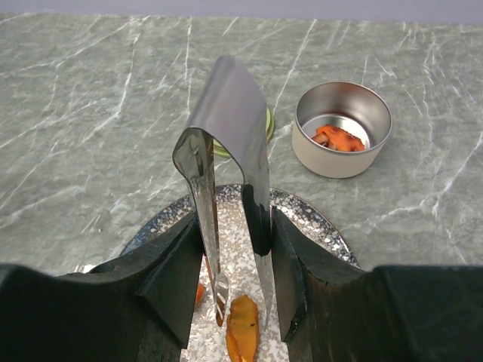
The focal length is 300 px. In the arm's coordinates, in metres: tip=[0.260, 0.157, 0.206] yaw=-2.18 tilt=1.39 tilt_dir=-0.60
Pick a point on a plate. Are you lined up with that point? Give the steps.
Plate: at (207, 346)
Where the gripper would land, going straight down: (256, 286)
Gap right in the image ≈ -0.050 m
Gap up in the image ≈ -0.057 m
Image right, in the arm's axes = (cos(yaw), sin(yaw)) = (cos(-2.18), sin(-2.18)) = (-0.572, -0.820)
Image up, in the arm's axes = (-sin(yaw), cos(yaw)) = (0.820, -0.572)
Move = gap right × image right + gap up × image up = -0.050 × (-0.572, -0.820) + (-0.057) × (0.820, -0.572) = (-0.018, 0.074) m
New position = tip + move = (0.260, 0.157) + (-0.018, 0.074) = (0.242, 0.231) m
Distance to move = √((-0.018)² + 0.074²) = 0.076 m
Lined up (within 0.02 m)? 0.076 ≥ 0.02, so no
